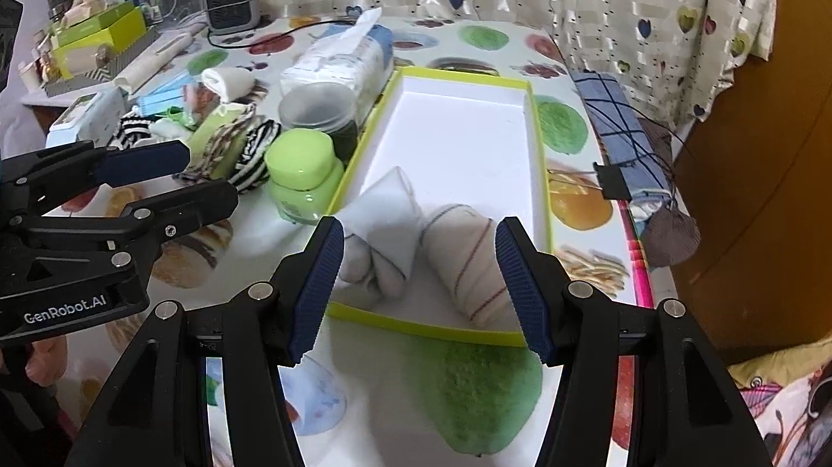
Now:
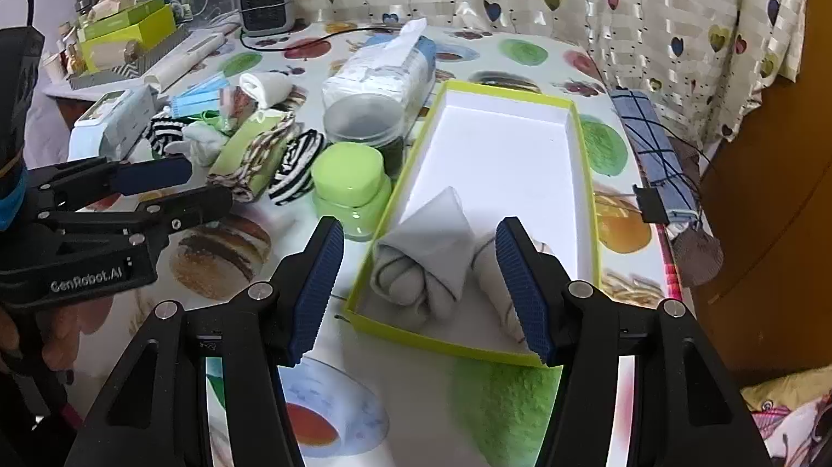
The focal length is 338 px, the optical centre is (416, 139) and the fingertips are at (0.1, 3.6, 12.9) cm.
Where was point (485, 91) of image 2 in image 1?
[440, 76]
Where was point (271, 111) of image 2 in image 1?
[232, 104]
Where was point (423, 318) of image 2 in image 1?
[375, 297]
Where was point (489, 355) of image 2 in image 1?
[448, 333]
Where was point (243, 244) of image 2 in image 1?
[208, 234]
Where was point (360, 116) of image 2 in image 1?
[314, 104]
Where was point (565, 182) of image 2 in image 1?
[521, 160]
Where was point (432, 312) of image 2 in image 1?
[382, 290]
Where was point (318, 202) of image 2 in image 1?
[274, 187]
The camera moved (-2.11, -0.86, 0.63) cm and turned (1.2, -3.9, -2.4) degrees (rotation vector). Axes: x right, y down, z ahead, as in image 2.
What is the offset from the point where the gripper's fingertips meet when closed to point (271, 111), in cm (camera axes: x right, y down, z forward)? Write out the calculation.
Same point in image 1: (232, 104)
Lens distortion: too large to triangulate
Depth: about 33.5 cm
Right of the camera: about -15.5 cm
Down from the camera: about -3.0 cm
From the fingertips = (right, down, depth) - fingertips = (-15.5, -3.0, 33.5) - (0.1, 3.6, 12.9) = (-15.6, -6.6, 20.6) cm
Between the fingers? no
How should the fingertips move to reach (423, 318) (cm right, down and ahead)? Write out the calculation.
Same point in image 1: (375, 297)
Lens distortion: too large to triangulate
Depth: about 18.1 cm
Right of the camera: about 0.4 cm
Down from the camera: about 10.7 cm
From the fingertips = (right, down, depth) - fingertips = (0.4, 10.7, 18.1) - (0.1, 3.6, 12.9) = (0.3, 7.1, 5.2) cm
Between the fingers? no
